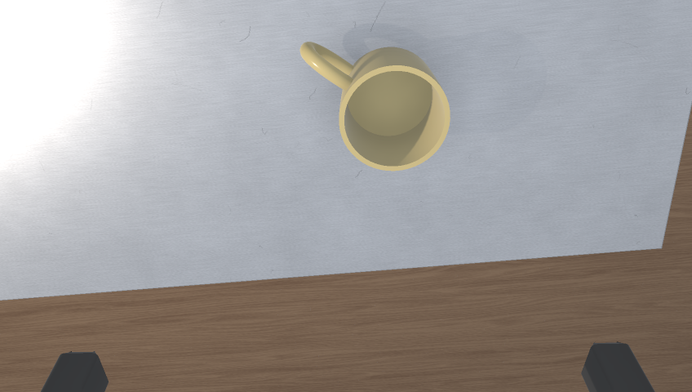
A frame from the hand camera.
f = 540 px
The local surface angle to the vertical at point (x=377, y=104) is 90°.
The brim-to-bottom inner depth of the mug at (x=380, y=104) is 5.3 centimetres.
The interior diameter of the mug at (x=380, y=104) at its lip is 6.7 centimetres.
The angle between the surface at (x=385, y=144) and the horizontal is 88°.
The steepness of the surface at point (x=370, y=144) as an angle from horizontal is 88°.
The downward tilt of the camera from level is 62°.
